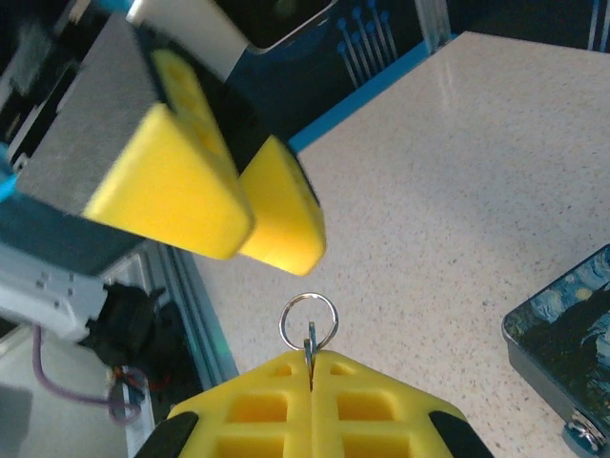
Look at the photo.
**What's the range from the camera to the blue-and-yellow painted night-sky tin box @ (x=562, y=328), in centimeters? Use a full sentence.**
Measured from the camera, the blue-and-yellow painted night-sky tin box @ (x=562, y=328) is 28.7cm away.

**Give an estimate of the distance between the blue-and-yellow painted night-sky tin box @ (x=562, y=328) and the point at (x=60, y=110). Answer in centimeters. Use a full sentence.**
The distance of the blue-and-yellow painted night-sky tin box @ (x=562, y=328) from the point at (x=60, y=110) is about 34.2cm.

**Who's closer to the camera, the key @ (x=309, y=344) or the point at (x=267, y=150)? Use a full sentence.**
When the key @ (x=309, y=344) and the point at (x=267, y=150) are compared by distance to the camera, the closer is the key @ (x=309, y=344).

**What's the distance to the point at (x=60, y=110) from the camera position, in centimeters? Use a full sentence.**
Seen from the camera, the point at (x=60, y=110) lies at a depth of 10.3cm.

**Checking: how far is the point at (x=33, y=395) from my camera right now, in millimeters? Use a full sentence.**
From the viewpoint of this photo, the point at (x=33, y=395) is 626mm away.

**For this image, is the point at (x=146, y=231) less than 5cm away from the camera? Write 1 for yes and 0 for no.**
0

